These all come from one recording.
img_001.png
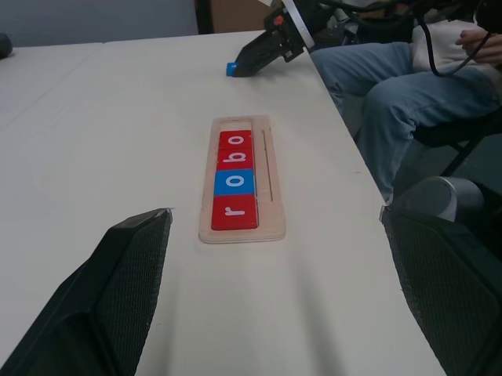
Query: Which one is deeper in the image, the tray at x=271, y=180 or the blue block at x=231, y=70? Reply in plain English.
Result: The blue block is further.
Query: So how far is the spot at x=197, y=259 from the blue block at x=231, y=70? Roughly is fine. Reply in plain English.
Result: They're about 0.29 metres apart.
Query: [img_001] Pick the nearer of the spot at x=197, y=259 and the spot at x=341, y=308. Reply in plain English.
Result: the spot at x=341, y=308
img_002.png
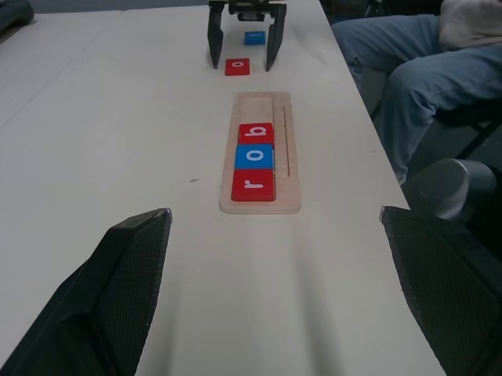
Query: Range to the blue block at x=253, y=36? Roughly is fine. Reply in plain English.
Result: Somewhere near 0.41 metres.
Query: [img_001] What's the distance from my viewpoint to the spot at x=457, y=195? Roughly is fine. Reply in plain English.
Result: 0.36 metres from the camera.
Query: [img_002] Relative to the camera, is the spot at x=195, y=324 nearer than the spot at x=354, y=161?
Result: Yep
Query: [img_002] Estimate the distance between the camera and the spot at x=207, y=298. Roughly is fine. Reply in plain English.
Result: 0.17 metres.
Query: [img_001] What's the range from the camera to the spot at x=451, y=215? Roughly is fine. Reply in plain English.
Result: 0.36 metres from the camera.
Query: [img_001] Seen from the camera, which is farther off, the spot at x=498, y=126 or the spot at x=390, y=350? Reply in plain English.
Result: Looks like the spot at x=498, y=126.
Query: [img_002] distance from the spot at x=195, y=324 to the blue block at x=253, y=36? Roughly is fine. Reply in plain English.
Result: I'd say 0.37 metres.
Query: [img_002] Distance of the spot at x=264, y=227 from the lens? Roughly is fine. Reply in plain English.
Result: 0.21 metres or so.
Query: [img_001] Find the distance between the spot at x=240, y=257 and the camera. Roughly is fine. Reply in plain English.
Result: 0.19 metres or so.
